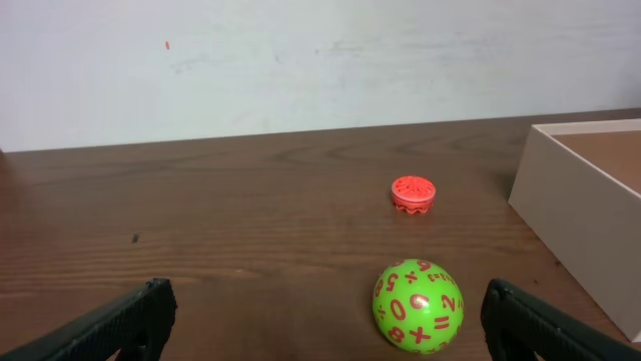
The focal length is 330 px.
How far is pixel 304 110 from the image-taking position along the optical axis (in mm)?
587

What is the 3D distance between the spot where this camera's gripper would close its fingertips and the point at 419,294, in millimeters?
143

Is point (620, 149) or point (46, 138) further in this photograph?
point (46, 138)

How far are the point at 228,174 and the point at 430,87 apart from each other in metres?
0.378

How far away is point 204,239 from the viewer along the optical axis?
0.368 meters

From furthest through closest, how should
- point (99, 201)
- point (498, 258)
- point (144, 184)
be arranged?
point (144, 184) → point (99, 201) → point (498, 258)

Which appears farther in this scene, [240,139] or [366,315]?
[240,139]

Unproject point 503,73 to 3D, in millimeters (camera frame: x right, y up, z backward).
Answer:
(319, 191, -573)

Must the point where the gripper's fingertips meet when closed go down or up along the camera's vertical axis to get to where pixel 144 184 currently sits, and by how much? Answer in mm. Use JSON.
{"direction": "up", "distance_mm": 30}

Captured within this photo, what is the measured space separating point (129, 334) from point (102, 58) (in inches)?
23.16

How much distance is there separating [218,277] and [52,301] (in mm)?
154

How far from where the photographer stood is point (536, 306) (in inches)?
3.00

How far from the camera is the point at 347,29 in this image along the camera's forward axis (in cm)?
52.0

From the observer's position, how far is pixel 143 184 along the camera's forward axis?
477 mm

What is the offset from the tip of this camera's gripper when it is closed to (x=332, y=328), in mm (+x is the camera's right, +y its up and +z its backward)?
(8, -87, -170)

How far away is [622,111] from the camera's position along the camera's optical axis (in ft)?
2.014

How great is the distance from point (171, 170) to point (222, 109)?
14.4cm

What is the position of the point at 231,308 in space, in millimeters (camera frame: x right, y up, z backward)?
(-81, -113, -288)

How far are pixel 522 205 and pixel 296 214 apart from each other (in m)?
0.261

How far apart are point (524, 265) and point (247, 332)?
26.5cm

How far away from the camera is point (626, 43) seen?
0.560 meters

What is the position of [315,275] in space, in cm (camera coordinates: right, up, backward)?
(-0.7, -9.1, -31.6)

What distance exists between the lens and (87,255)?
35.4 centimetres

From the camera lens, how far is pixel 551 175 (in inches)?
12.47

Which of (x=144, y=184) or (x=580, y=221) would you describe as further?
(x=144, y=184)

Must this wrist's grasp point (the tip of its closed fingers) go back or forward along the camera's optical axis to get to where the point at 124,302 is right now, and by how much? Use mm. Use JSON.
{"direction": "back", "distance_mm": 19}

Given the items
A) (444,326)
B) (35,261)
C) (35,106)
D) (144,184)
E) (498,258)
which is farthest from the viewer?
(35,106)
